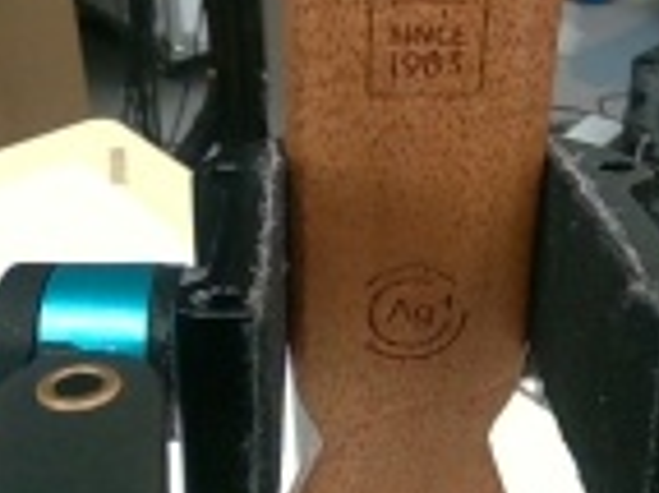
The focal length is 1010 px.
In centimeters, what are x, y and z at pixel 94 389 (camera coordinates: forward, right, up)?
(6.8, -1.6, -1.0)

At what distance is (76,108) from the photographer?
226.0cm

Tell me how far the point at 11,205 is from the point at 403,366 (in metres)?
0.695

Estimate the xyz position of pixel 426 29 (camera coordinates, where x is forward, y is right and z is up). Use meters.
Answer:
(0.088, 0.009, 0.019)

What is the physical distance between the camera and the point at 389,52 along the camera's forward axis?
0.291ft

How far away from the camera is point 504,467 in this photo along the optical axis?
0.509 meters

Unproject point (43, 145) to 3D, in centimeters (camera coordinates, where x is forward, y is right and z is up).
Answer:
(84.6, -24.4, 8.7)

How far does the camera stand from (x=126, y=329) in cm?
8.0

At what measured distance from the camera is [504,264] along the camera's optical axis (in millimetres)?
96

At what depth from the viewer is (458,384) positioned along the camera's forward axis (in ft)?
0.325

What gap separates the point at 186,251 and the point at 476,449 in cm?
59.7

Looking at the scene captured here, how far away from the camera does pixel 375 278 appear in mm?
96

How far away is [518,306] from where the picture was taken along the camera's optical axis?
0.319 feet

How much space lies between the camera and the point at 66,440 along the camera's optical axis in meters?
0.061

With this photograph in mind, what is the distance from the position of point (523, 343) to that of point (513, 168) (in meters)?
0.018
